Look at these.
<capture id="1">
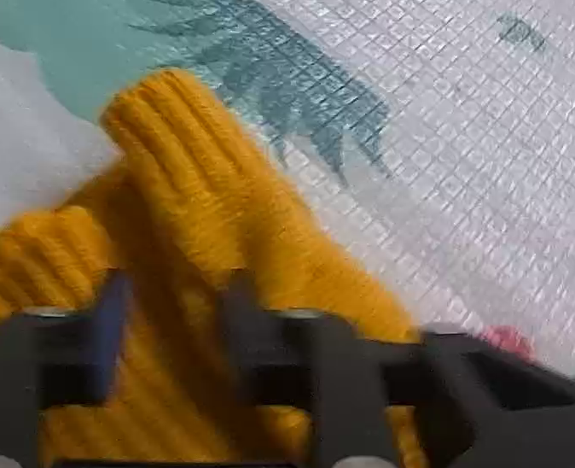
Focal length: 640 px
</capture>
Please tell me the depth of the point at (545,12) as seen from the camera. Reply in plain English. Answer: Measured from the camera, the point at (545,12) is 0.277m away.
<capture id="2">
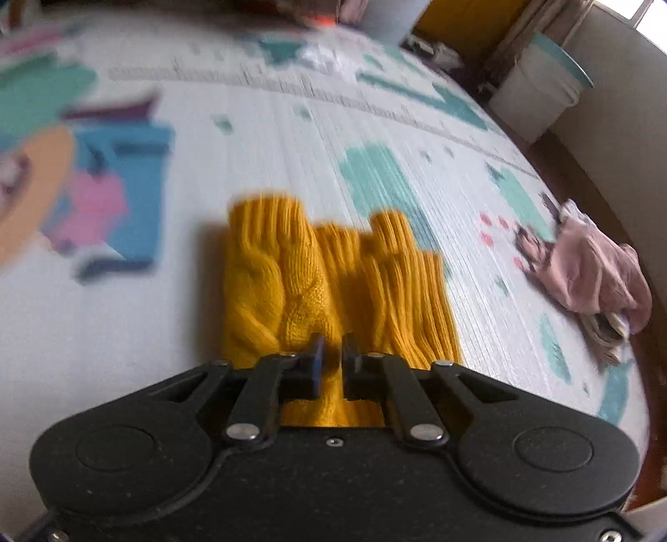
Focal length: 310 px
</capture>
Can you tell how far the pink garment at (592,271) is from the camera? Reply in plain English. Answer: Looking through the camera, the pink garment at (592,271) is about 0.359m away.
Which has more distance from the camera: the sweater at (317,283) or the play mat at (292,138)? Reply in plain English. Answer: Depth comparison of the play mat at (292,138) and the sweater at (317,283): the farther is the play mat.
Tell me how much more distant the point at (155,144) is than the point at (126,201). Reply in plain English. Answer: Subtracting the depth of the point at (126,201) from that of the point at (155,144) gives 0.040m.
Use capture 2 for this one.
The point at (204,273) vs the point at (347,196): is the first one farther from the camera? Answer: No.
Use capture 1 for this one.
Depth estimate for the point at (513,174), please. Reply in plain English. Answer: The camera sees the point at (513,174) at a depth of 0.230m.
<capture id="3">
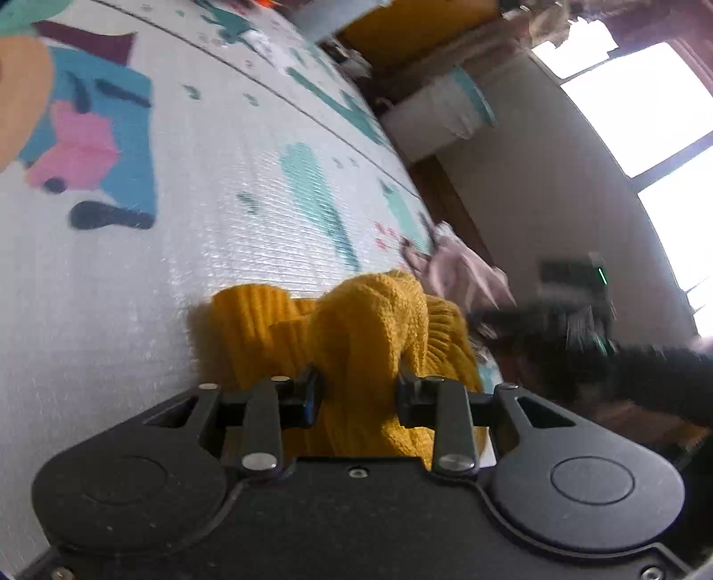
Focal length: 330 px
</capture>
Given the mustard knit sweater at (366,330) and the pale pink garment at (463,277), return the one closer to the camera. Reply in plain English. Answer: Comparing the mustard knit sweater at (366,330) with the pale pink garment at (463,277), the nearer to the camera is the mustard knit sweater.
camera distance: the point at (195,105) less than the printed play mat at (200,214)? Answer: No.
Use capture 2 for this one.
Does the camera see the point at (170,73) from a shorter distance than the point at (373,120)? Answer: Yes.
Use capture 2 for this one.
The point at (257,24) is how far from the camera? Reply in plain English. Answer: In camera coordinates, the point at (257,24) has a depth of 0.531m.
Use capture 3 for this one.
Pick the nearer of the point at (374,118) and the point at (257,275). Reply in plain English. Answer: Of the point at (374,118) and the point at (257,275), the one in front from the camera's view is the point at (257,275).
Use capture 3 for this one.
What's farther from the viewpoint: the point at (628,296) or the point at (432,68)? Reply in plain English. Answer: Of the point at (628,296) and the point at (432,68), the more remote from the camera is the point at (432,68).
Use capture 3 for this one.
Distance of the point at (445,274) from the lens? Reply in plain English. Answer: The depth at the point at (445,274) is 0.614m.
